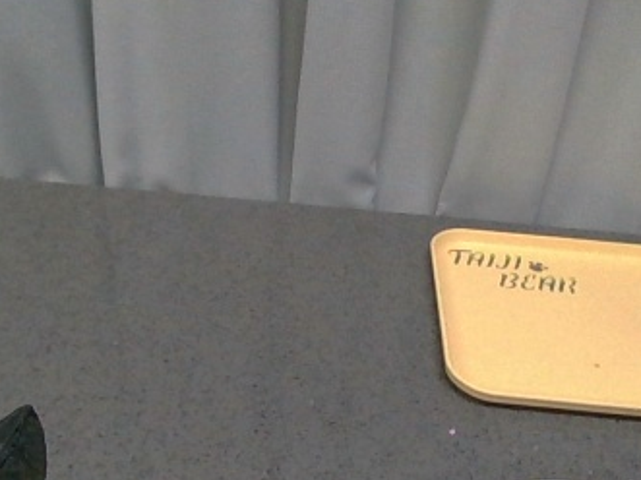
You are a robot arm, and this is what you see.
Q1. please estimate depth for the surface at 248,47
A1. Depth: 0.697 m.

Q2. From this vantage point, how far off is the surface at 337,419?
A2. Around 0.506 m.

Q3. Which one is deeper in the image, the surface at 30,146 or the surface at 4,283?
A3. The surface at 30,146 is more distant.

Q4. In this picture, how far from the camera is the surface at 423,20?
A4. Close to 0.678 m.

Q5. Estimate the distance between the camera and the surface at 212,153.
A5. 0.755 m or so.

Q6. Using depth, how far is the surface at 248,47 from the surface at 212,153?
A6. Estimated: 0.113 m.

